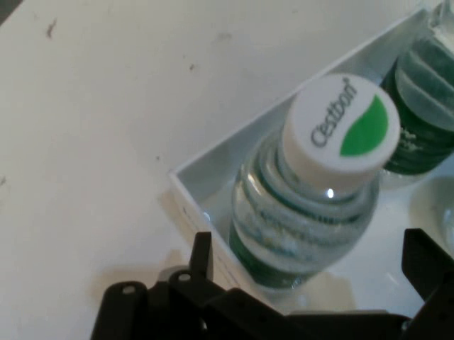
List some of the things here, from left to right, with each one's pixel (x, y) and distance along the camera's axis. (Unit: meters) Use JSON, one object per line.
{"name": "clear plastic water bottle", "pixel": [304, 197], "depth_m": 0.145}
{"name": "white tray", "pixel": [371, 277], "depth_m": 0.296}
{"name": "clear plastic water bottle", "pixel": [420, 83], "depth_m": 0.220}

